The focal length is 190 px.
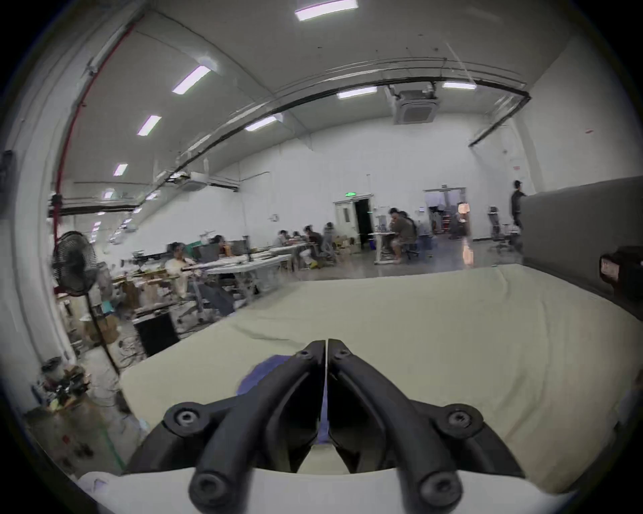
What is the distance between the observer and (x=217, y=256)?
91.08 inches

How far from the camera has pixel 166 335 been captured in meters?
1.235

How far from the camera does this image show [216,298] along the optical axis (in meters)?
2.136

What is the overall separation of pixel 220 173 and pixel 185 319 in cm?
913.7

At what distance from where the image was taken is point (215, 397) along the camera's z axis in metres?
0.368

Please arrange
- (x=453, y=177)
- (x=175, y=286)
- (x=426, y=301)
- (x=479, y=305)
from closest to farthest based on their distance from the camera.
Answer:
(x=479, y=305), (x=426, y=301), (x=175, y=286), (x=453, y=177)

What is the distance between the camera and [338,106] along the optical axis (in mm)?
5245

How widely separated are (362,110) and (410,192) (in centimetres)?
357.9

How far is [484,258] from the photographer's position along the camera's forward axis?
10.891 ft

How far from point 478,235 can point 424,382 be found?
785.9 cm

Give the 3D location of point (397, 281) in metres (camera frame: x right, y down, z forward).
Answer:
(0.507, 0.164, 1.217)

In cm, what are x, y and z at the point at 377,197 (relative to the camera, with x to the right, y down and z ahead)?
(206.7, -222.7, 666.1)

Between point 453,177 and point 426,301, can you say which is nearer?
point 426,301

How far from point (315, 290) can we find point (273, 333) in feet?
1.950

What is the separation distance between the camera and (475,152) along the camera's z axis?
5.081 m

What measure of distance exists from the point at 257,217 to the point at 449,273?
8.347m

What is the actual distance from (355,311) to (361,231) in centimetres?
648.1

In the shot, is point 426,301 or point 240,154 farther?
point 240,154

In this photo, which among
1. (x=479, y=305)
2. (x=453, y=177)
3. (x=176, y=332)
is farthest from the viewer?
(x=453, y=177)

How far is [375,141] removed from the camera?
248.04 inches

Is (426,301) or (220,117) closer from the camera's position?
(426,301)

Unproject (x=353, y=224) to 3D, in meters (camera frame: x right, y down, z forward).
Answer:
(1.202, -1.275, 7.103)

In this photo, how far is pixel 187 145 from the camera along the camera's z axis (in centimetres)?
501.2
